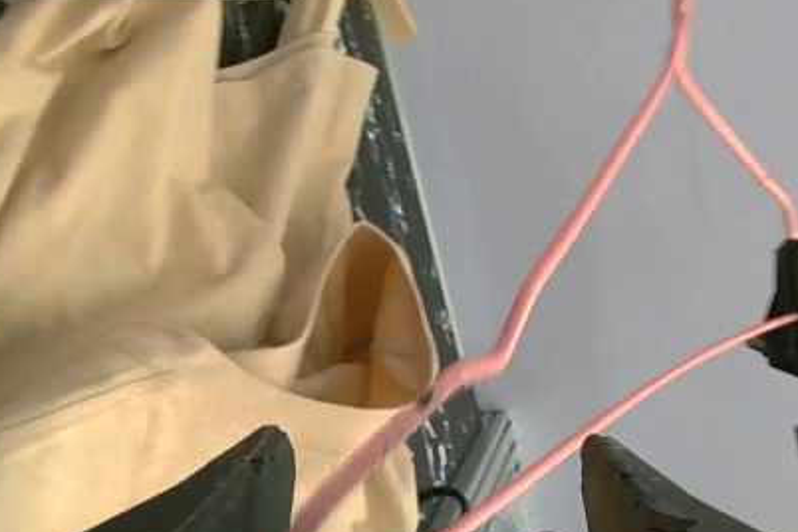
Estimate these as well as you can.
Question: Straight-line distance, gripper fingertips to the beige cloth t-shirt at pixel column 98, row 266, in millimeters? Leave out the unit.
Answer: 250

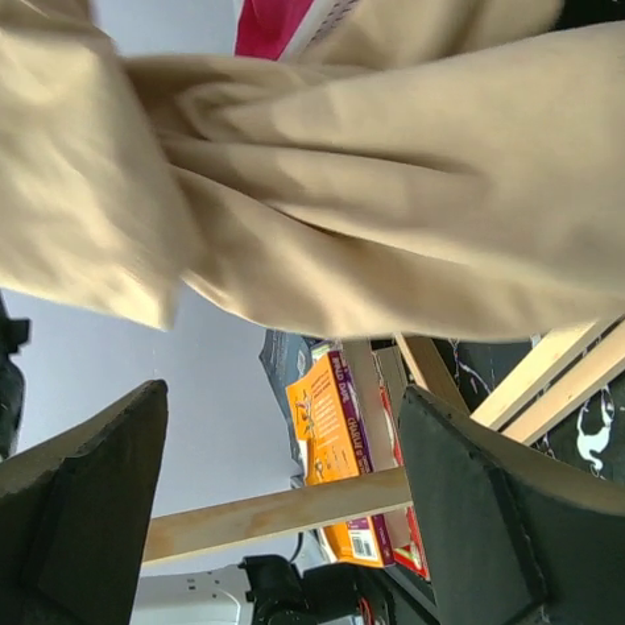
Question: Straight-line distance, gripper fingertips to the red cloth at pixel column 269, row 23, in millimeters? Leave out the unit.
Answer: 305

